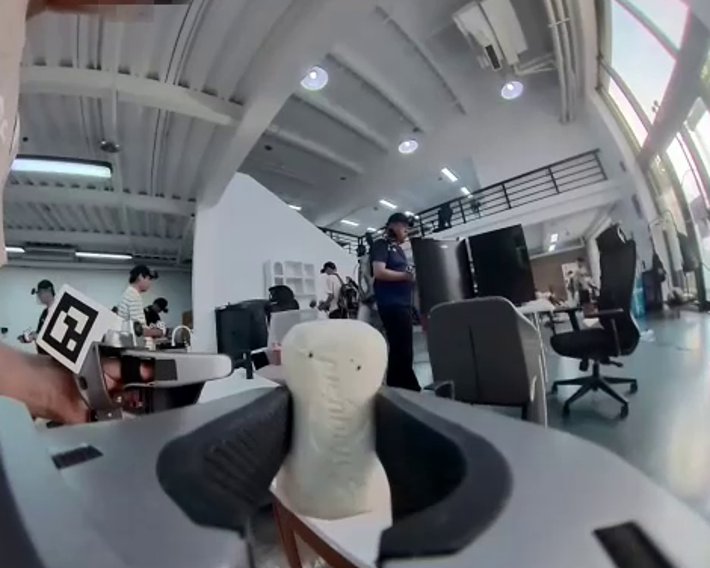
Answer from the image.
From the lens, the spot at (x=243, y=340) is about two hundred twenty-two centimetres away.
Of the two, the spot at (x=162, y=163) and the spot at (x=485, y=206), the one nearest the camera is the spot at (x=162, y=163).
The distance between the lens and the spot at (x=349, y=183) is eight hundred eleven centimetres.
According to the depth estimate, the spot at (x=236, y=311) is two hundred twenty-seven centimetres from the camera.
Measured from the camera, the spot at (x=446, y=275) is one hundred thirty-four centimetres away.
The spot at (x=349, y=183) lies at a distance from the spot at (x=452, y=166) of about three hundred sixty-seven centimetres.
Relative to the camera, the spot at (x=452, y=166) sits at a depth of six hundred eighty-three centimetres.
